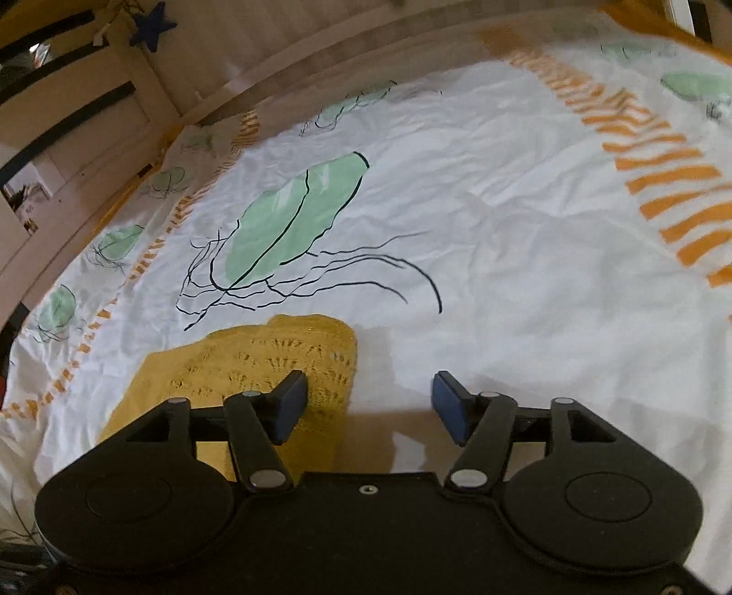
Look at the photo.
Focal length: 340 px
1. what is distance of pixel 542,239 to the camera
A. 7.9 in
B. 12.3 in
A
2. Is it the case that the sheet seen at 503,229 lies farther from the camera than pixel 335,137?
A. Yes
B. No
B
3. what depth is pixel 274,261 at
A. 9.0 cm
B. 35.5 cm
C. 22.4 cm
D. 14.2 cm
B
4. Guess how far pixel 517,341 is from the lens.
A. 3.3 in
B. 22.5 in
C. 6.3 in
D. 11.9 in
C
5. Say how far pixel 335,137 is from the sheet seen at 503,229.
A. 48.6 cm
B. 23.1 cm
A
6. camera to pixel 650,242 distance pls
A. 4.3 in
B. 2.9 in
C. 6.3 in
C
